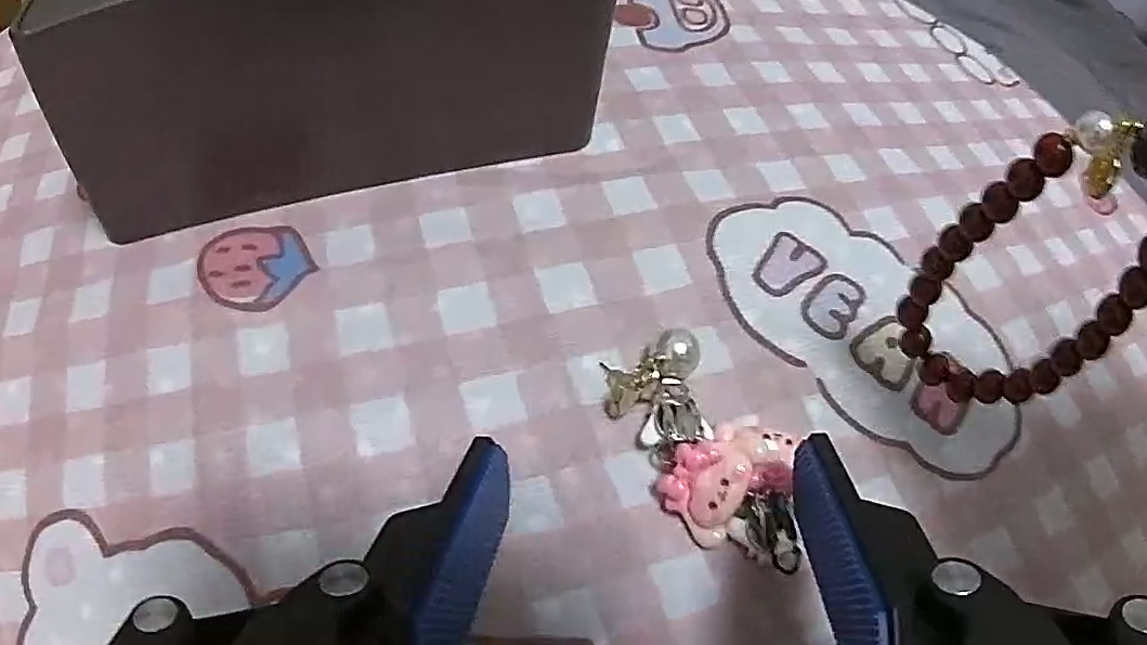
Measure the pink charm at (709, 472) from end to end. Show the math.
True span ~ 1.9 cm
Edges: (684, 524), (725, 442)
Span in pixels = sqrt((725 - 684)**2 + (524 - 442)**2) = 92 px
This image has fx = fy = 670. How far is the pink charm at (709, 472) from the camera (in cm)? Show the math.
Depth = focal length * true span / span in pixels = 670 * 1.9 / 92 = 13.8 cm
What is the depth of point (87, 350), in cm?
11.4
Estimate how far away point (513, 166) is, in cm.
17.3
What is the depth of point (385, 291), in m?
0.14
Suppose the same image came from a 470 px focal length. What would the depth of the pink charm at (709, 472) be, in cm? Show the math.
Depth = focal length * true span / span in pixels = 470 * 1.9 / 92 = 9.7 cm
